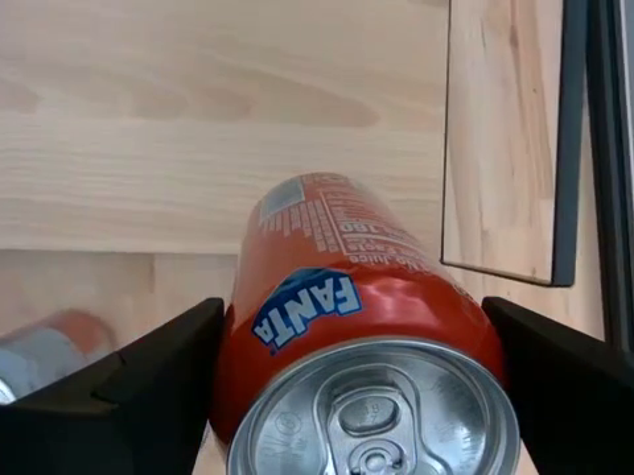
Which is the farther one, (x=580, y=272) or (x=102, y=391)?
(x=580, y=272)

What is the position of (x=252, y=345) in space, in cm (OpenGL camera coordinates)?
(-1.1, -1.9, -7.6)

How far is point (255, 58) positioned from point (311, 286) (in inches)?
10.73

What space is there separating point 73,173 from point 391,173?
0.737 ft

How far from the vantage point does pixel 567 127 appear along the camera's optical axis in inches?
7.38

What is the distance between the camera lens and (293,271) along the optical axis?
82 mm

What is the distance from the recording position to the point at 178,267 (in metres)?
0.343

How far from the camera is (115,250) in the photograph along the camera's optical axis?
29.7 centimetres

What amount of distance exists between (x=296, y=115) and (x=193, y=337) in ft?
0.825

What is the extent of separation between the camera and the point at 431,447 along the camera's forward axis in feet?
0.254

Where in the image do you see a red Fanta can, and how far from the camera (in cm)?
[354, 329], 7.1 cm

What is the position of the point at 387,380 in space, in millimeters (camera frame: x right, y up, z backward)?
(12, -25, -74)

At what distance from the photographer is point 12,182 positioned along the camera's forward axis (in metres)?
0.291

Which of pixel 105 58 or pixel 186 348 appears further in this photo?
pixel 105 58

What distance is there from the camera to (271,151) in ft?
1.013

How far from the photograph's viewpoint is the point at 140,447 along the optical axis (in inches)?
2.56

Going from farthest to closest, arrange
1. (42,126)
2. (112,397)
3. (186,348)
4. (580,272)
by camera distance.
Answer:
1. (580,272)
2. (42,126)
3. (186,348)
4. (112,397)

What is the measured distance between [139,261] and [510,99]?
0.343m
